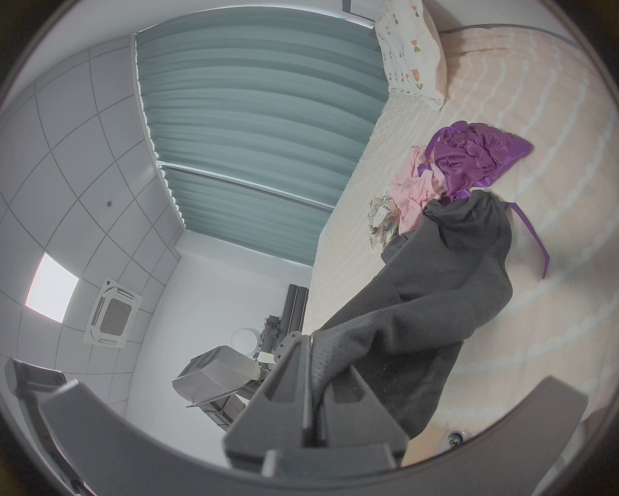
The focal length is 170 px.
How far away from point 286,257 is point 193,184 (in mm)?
2054

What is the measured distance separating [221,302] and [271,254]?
1.33 m

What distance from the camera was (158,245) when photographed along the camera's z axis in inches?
92.46

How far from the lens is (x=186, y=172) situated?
190.1 centimetres

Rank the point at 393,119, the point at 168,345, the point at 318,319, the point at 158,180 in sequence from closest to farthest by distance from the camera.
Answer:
the point at 393,119 < the point at 318,319 < the point at 158,180 < the point at 168,345

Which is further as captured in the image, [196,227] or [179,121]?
[196,227]

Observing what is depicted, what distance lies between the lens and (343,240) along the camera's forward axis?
1.11 m

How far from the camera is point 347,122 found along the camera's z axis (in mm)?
1268

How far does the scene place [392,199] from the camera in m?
0.46

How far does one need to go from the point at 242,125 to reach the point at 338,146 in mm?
967

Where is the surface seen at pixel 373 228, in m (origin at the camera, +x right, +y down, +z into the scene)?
(0.180, -0.055, 0.464)

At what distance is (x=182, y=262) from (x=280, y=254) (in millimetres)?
2087

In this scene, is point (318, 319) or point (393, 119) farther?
point (318, 319)

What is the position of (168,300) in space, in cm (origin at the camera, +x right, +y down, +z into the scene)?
(-272.1, 102.0, 262.8)

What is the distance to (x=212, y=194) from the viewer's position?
219.4 centimetres

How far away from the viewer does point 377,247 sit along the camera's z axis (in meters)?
0.59

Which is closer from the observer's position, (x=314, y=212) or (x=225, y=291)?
(x=314, y=212)

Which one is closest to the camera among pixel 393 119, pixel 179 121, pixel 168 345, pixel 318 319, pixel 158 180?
pixel 393 119

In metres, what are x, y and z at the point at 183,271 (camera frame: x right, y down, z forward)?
(-2.565, 0.472, 2.959)

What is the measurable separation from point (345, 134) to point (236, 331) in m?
3.32

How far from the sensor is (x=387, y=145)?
0.76 meters

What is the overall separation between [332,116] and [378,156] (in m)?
0.76

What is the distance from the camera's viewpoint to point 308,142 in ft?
4.84
